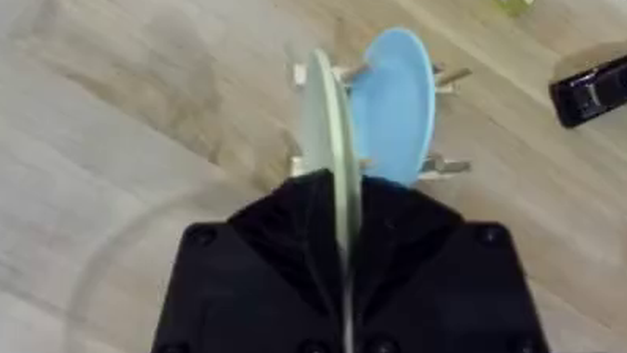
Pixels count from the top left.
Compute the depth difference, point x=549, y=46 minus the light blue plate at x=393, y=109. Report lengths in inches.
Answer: Depth-wise, point x=549, y=46 exceeds the light blue plate at x=393, y=109 by 4.4 in.
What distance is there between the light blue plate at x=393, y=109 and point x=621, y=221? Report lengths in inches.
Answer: The estimated distance from point x=621, y=221 to the light blue plate at x=393, y=109 is 10.3 in.
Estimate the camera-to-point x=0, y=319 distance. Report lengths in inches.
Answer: The z-distance from the camera to point x=0, y=319 is 15.0 in.
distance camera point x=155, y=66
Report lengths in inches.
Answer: From the viewpoint of this photo, point x=155, y=66 is 16.1 in away.
